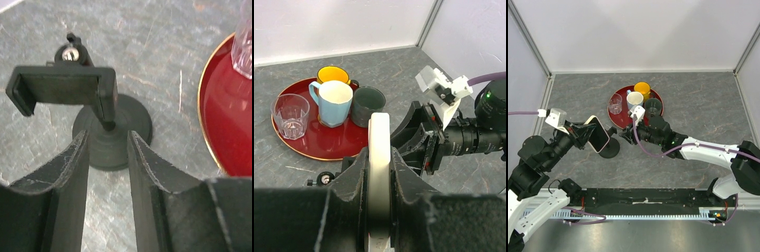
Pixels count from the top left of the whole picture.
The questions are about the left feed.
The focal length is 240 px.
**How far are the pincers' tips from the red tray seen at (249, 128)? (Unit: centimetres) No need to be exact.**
Around 23 cm, I'd say.

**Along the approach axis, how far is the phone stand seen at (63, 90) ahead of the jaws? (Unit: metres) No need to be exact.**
About 0.04 m, forward only.

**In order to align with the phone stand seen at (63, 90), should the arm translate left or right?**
Looks like left.

